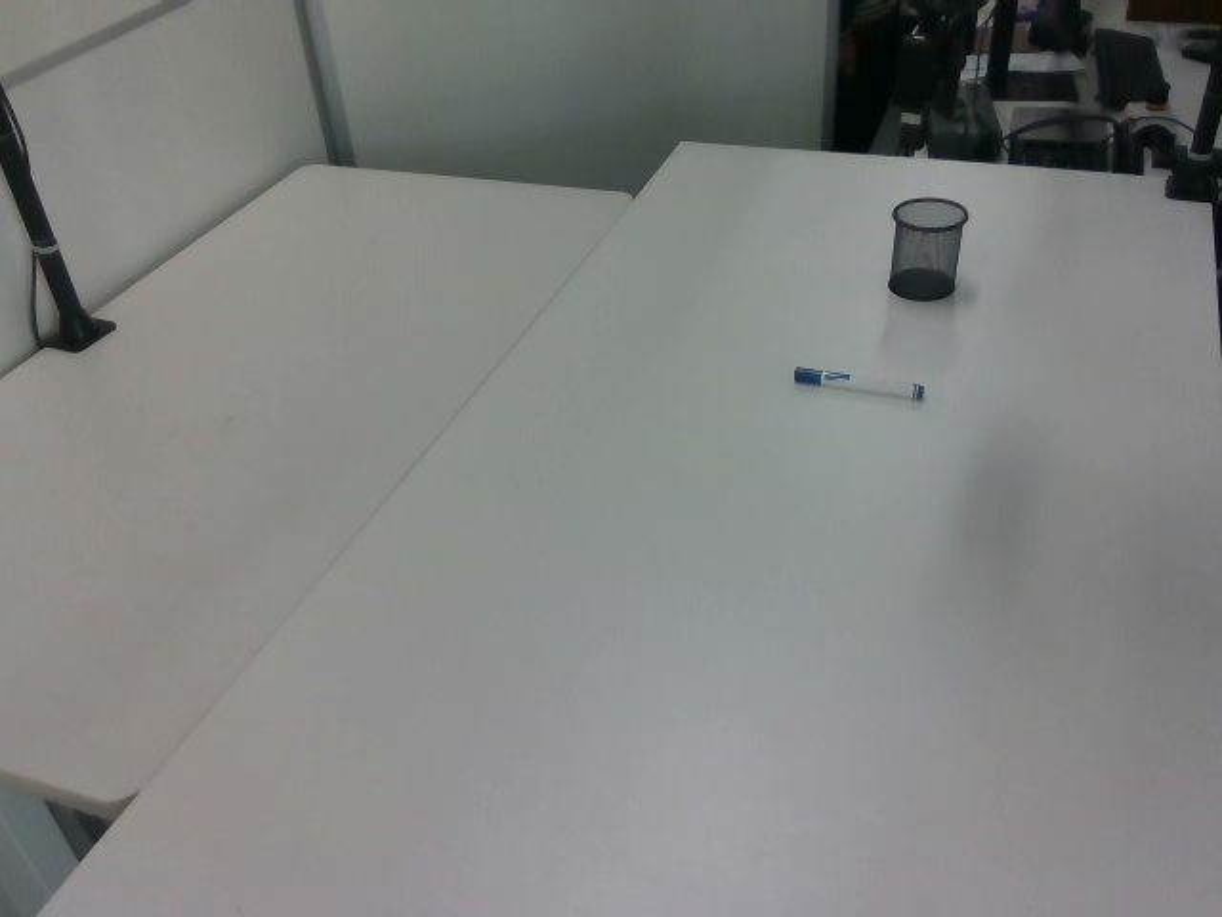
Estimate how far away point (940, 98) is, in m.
1.09
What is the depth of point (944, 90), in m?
1.08
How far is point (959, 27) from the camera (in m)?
1.01
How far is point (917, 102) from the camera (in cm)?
98.2
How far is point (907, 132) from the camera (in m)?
1.02
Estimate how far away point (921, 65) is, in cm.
96.4
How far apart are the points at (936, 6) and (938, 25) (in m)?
0.02
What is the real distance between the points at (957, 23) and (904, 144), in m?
0.11
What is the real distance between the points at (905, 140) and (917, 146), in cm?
1.1
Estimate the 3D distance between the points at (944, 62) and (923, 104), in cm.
4.7
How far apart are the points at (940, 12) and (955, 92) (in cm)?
12.6
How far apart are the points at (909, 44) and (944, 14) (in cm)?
4.0
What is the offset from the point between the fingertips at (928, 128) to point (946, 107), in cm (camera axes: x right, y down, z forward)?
2.3, -2.7, 2.6
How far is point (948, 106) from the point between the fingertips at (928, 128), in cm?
4.4
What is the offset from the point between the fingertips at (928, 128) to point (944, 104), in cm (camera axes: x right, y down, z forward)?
2.1, -3.0, 2.4
